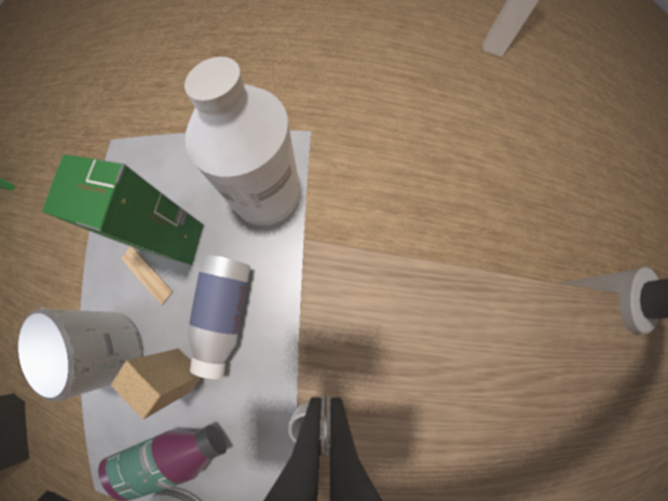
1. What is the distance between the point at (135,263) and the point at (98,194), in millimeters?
157
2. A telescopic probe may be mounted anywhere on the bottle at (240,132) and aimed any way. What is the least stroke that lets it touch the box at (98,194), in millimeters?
34
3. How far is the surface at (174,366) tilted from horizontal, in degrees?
90
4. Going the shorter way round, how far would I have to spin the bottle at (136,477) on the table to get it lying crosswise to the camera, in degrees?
31
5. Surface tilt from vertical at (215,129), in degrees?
33
